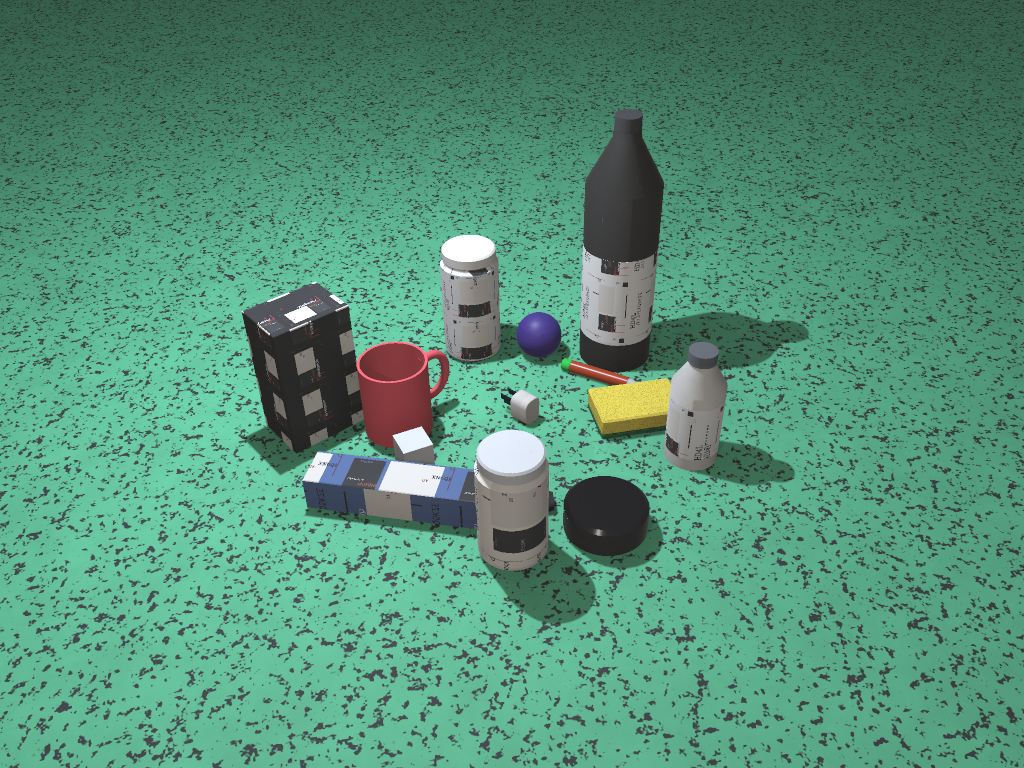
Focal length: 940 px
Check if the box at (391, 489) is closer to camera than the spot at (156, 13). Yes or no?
Yes
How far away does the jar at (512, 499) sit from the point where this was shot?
33.2 inches
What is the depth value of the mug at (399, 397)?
39.8 inches
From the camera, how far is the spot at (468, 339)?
45.5 inches
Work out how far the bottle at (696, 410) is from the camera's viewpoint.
38.1 inches
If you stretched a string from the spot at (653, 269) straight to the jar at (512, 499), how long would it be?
15.1 inches
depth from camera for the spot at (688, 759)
29.4 inches
